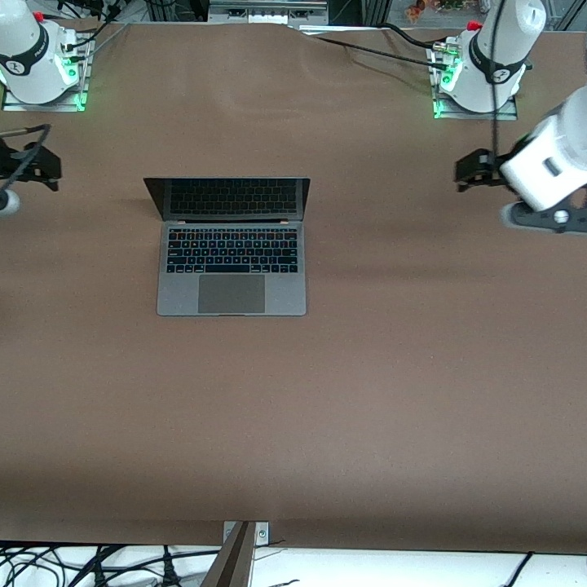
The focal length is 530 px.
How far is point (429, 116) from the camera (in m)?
1.246
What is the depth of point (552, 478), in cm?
98.9
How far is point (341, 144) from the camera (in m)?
1.219
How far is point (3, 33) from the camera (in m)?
1.073
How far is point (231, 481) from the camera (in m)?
0.986
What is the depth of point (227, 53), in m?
1.290
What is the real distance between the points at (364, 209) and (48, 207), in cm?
69.4
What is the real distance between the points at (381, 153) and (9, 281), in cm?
86.3
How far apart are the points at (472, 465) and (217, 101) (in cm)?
94.8
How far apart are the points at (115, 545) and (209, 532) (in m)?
0.169
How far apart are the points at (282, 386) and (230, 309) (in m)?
0.188
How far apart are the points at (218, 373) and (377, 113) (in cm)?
70.9
